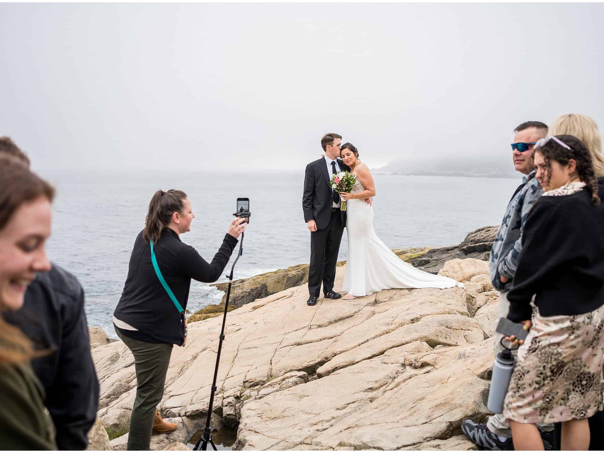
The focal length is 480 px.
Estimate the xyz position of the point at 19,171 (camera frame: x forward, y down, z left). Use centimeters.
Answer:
(141, -16, 83)

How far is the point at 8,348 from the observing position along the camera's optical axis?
140 cm

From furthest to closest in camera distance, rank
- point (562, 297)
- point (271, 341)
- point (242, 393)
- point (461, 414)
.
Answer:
1. point (271, 341)
2. point (242, 393)
3. point (461, 414)
4. point (562, 297)

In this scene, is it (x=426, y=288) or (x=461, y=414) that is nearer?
(x=461, y=414)

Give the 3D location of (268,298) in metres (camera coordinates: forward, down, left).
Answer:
(9.95, 1.51, 0.70)

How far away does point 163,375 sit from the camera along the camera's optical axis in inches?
163

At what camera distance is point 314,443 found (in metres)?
4.05

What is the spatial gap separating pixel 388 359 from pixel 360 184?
10.1 feet

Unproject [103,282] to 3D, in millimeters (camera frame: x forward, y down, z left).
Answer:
(28876, 3383, 11982)

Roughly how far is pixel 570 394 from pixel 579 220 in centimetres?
106

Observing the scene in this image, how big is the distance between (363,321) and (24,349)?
5.81 meters

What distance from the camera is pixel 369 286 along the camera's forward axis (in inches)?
315

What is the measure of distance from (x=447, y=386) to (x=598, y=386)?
164 cm

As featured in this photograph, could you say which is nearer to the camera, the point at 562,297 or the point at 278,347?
the point at 562,297

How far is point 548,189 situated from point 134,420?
3.71 m

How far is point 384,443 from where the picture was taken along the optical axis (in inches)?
146

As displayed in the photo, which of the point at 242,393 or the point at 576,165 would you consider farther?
the point at 242,393

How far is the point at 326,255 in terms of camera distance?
7.92 meters

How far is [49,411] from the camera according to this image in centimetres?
176

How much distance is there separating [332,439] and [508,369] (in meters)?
1.71

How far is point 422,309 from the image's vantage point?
674 cm

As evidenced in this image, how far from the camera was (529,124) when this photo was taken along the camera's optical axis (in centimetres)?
386

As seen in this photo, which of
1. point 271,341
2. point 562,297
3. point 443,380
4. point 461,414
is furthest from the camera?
point 271,341
